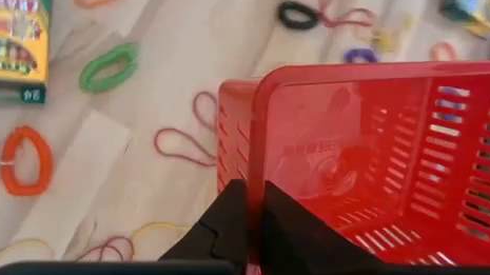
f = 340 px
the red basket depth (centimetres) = 19.7
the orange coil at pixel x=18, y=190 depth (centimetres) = 29.1
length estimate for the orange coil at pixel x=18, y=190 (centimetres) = 6.0
